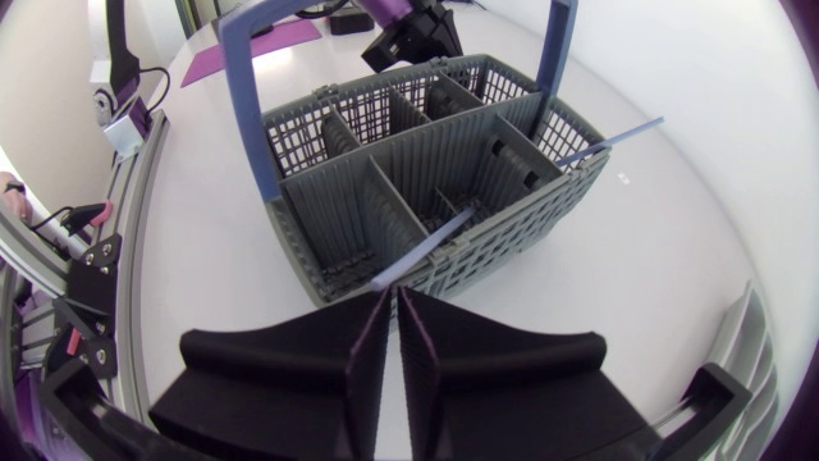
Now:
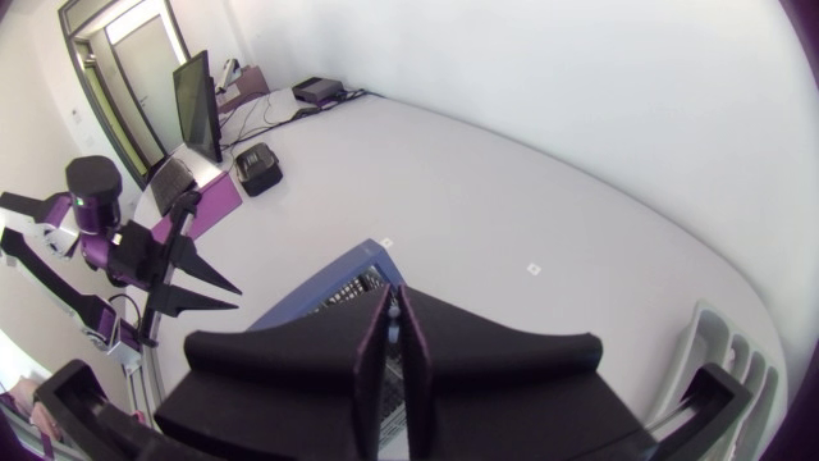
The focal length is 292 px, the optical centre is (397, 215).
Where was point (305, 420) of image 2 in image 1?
on the gripper
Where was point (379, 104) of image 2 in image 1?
[480, 12]
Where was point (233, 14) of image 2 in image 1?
out of view
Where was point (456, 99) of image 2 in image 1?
hidden
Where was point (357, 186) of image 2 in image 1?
hidden
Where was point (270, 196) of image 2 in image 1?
[353, 41]
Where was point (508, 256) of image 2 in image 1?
hidden
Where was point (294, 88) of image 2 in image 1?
out of view
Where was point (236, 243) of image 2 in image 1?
[304, 63]
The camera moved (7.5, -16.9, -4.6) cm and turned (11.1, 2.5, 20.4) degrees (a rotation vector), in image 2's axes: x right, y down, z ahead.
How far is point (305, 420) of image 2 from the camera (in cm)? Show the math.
Same point in image 1: it moves with the camera, so can't triangulate
Depth by eye ≈ 3.5 cm
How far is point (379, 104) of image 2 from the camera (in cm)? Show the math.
Same point in image 1: (480, 12)
Lens distortion: too large to triangulate
Depth by eye ≈ 86.7 cm
